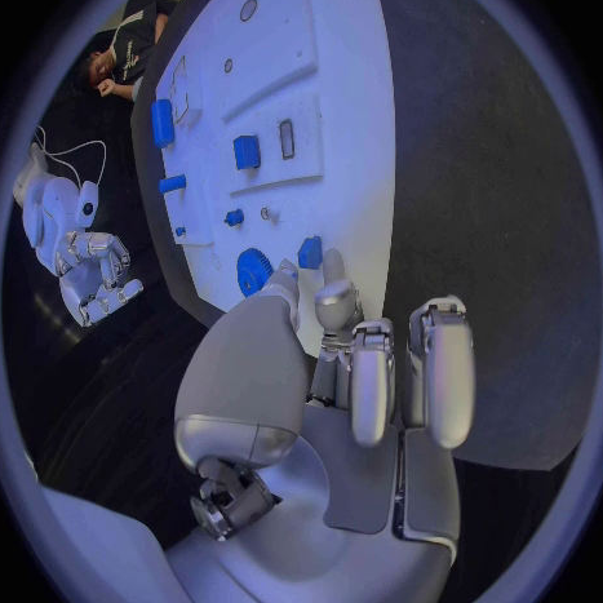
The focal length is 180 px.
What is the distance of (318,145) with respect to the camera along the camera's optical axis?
114 millimetres

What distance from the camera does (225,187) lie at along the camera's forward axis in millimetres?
177

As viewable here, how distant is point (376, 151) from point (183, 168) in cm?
27.0

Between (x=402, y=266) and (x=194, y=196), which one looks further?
(x=194, y=196)

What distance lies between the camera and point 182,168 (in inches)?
8.25

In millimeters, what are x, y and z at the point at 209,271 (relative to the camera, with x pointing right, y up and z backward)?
(-166, 43, -292)

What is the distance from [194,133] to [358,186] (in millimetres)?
225

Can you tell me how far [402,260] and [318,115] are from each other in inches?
4.39

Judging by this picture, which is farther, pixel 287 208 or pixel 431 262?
pixel 287 208

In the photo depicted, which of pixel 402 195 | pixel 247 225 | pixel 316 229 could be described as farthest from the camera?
pixel 247 225

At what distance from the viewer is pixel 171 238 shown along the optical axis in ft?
1.163

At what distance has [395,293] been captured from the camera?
140 millimetres

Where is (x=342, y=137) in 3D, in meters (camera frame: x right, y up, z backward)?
(0.030, 0.097, -0.107)

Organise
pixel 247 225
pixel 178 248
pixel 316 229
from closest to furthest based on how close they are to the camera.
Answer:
pixel 316 229
pixel 247 225
pixel 178 248

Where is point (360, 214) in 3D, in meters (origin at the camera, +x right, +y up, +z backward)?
(0.046, 0.055, -0.127)

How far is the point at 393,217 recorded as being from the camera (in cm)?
11.6

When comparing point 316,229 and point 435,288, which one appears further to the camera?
point 316,229

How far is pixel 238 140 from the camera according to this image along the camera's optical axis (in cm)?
11.8

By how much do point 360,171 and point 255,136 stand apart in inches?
3.79

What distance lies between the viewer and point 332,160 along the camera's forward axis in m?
0.119

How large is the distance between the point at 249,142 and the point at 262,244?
0.091m

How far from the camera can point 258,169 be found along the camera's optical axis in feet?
0.475

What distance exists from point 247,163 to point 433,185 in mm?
145
